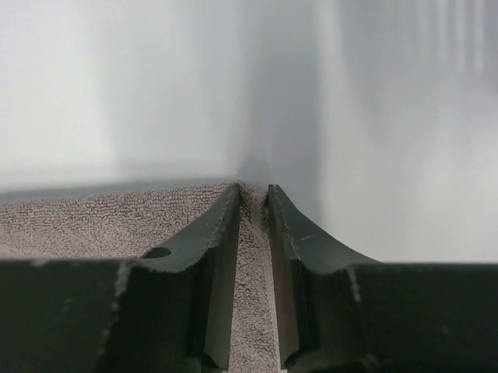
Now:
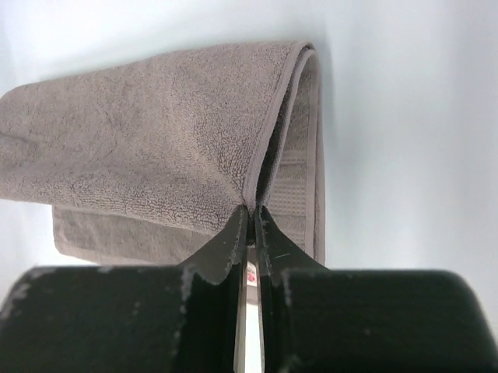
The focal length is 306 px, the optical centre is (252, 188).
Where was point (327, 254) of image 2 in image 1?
out of view
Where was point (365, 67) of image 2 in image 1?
out of view
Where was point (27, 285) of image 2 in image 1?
on the gripper
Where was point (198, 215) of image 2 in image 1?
out of view
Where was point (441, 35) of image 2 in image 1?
out of view
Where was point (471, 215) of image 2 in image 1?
out of view
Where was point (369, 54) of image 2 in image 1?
out of view
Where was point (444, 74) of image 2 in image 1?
out of view
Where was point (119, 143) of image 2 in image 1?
out of view
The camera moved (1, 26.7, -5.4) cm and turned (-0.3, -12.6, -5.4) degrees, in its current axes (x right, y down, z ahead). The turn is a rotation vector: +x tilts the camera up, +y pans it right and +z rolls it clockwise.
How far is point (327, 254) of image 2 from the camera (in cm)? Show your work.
Same point in image 1: out of view, so can't triangulate
Estimated depth: about 22.8 cm
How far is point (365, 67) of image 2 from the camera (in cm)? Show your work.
Same point in image 1: out of view, so can't triangulate
Estimated depth: about 19.2 cm
